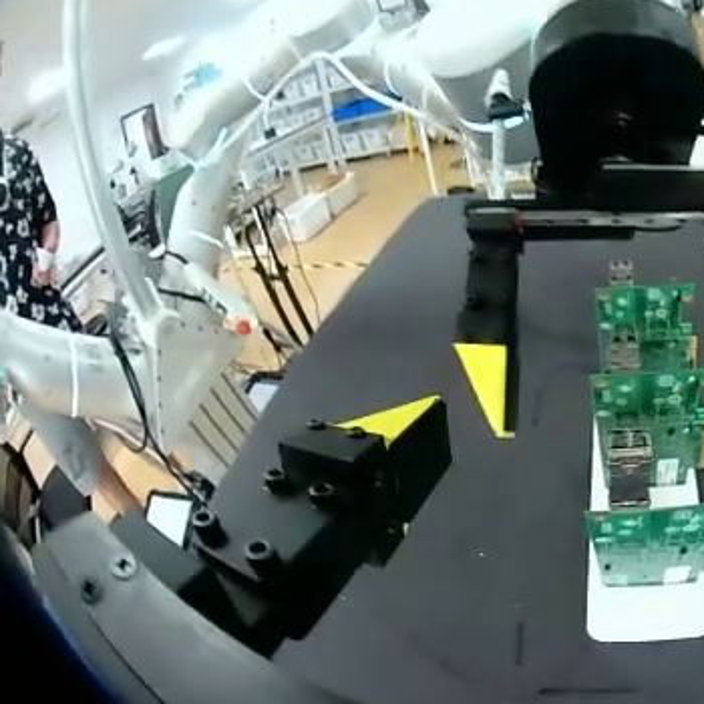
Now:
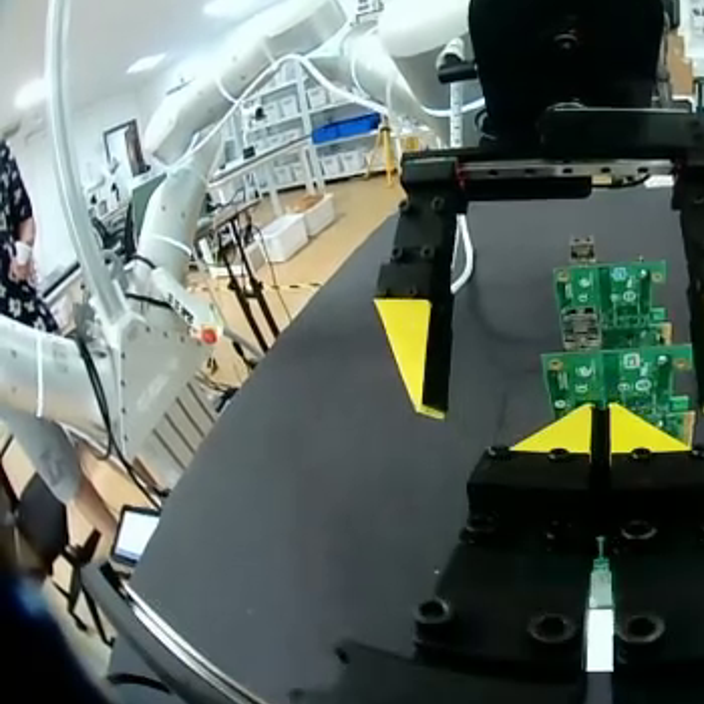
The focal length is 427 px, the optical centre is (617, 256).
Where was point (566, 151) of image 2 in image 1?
[614, 205]
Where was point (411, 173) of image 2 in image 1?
[475, 221]
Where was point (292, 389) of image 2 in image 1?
[335, 383]
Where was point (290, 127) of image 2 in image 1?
[310, 106]
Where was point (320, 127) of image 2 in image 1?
[341, 106]
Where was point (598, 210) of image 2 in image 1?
hidden
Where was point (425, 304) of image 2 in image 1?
[502, 349]
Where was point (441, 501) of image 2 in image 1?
[485, 491]
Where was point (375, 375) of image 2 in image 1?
[416, 370]
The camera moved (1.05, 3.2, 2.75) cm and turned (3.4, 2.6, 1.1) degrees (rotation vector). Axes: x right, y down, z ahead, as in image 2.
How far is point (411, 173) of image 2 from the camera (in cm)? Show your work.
Same point in image 1: (475, 221)
Lens distortion: too large to triangulate
Depth by eye ≈ 14.9 cm
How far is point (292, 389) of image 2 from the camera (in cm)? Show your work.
Same point in image 1: (335, 383)
Lens distortion: too large to triangulate
Depth by eye ≈ 33.8 cm
